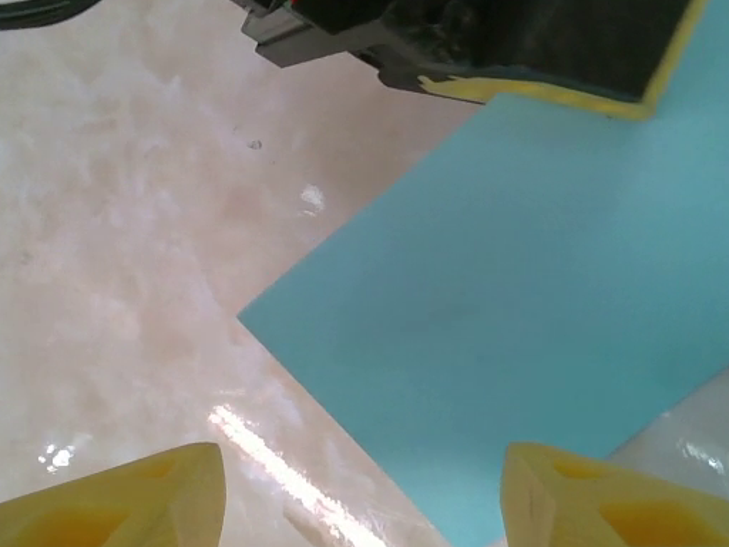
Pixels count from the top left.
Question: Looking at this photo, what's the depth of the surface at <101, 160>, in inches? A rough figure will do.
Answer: Approx. 8 in.

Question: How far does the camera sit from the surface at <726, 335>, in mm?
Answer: Approx. 143 mm.

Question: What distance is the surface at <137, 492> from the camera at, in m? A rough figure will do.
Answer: Approx. 0.07 m.

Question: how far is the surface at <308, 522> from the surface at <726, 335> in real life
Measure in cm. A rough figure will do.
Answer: Approx. 13 cm.

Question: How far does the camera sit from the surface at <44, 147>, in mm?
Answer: Approx. 222 mm.

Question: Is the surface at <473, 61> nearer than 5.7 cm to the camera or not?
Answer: No.

